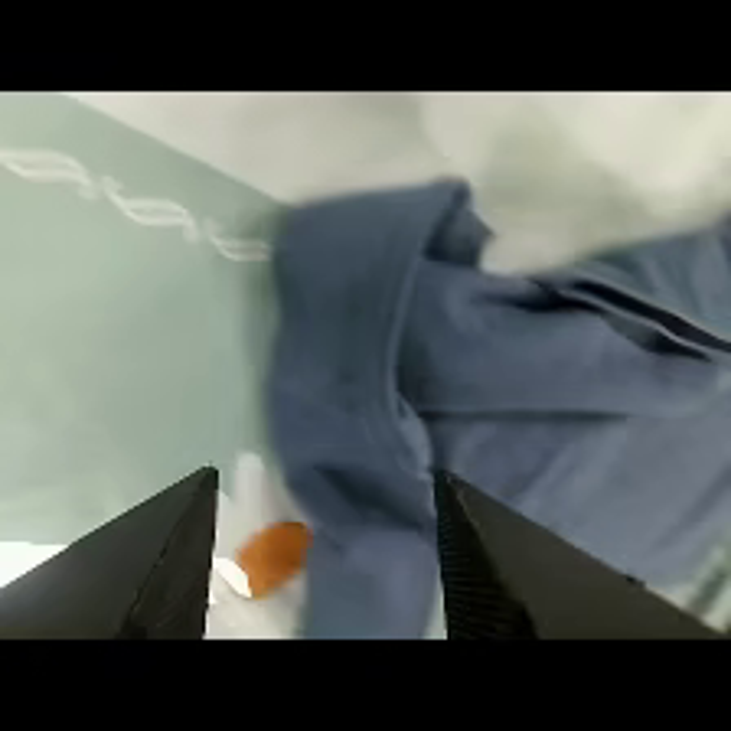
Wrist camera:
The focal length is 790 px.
deeper object, the point at (x=200, y=354) vs the point at (x=151, y=151)	the point at (x=200, y=354)
the point at (x=311, y=217) distance from viewpoint	26.2 cm
farther object (the point at (x=217, y=243) | the point at (x=279, y=559))	the point at (x=279, y=559)
line length the point at (x=217, y=243) to the point at (x=102, y=331)	4.4 cm
the point at (x=102, y=331) depth	23.3 cm
